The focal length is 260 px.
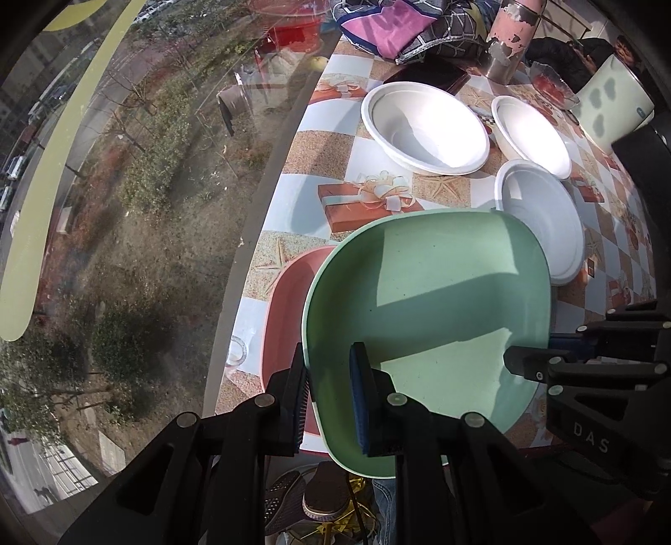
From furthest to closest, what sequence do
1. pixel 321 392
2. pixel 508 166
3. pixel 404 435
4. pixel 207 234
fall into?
pixel 207 234 > pixel 508 166 > pixel 321 392 > pixel 404 435

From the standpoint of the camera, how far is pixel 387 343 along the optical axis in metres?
0.13

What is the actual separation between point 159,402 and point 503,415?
133.8 centimetres

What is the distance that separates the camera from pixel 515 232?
11.3cm

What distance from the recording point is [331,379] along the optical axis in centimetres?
11.5

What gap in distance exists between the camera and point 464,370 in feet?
0.42

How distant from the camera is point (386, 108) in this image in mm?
216

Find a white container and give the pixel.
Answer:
[610,105]

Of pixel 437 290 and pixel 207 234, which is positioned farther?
pixel 207 234

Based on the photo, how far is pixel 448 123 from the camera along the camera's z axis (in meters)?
0.22

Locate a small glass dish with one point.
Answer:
(550,85)

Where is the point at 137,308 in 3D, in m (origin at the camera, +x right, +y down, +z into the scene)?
(-0.970, 0.115, 1.036)

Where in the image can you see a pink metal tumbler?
(509, 37)

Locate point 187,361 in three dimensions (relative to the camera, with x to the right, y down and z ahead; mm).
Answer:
(-630, 334, 984)

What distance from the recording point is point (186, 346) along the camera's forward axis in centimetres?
99.4

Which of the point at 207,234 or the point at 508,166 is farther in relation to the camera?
the point at 207,234

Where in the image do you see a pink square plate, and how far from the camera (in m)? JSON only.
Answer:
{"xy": [285, 302], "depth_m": 0.184}

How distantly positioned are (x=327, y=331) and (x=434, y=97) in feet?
0.87

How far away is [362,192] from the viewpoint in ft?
0.73

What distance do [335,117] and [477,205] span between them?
17.7 cm

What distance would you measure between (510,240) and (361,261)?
0.280 feet
